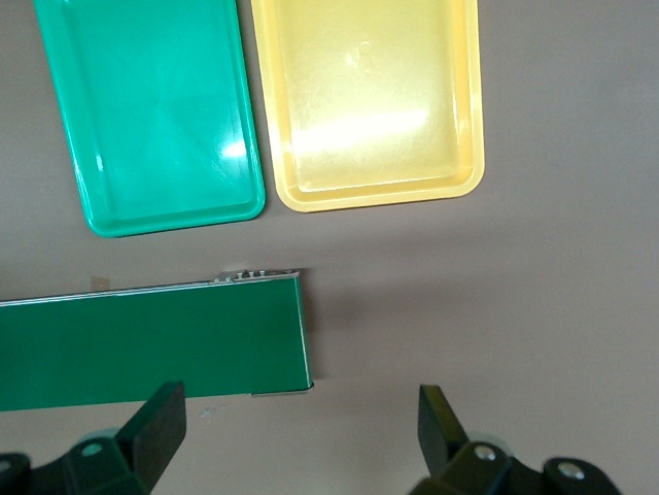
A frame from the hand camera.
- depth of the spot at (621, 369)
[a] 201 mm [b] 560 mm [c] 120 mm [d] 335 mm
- b
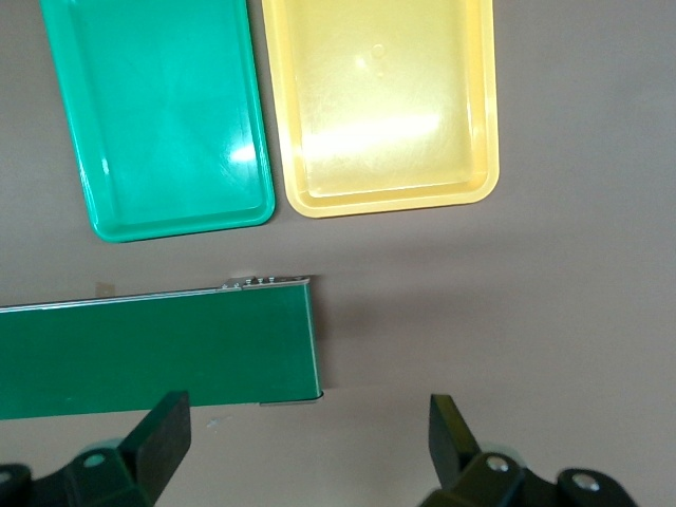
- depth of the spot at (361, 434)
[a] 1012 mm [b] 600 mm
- b
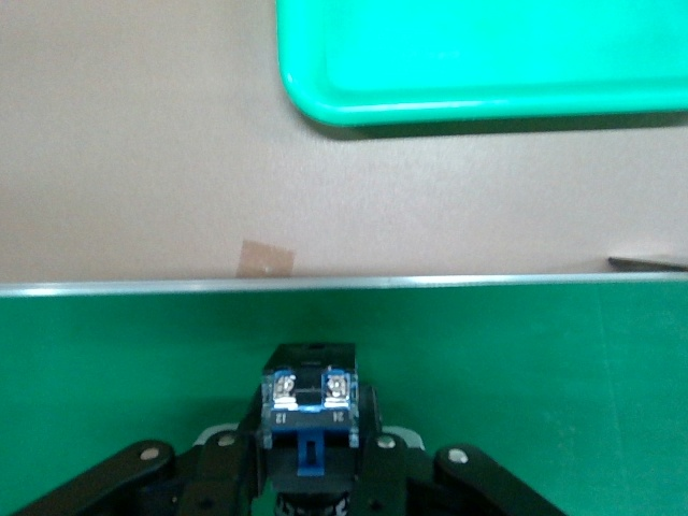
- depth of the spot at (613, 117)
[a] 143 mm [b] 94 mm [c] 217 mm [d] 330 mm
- c
